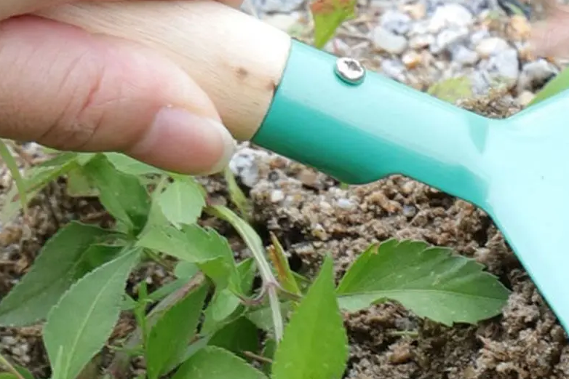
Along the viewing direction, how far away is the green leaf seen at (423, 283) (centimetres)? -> I'd estimate 35.1 centimetres.
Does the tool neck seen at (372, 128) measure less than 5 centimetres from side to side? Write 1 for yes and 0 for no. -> 1
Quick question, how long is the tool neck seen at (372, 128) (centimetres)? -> close to 5.1 centimetres
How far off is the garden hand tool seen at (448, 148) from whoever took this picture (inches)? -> I'd estimate 14.0 inches.
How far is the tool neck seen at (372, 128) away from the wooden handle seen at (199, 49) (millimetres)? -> Roughly 44 millimetres.
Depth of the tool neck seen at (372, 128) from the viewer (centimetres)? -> The camera is 34.9 centimetres from the tool neck seen at (372, 128).
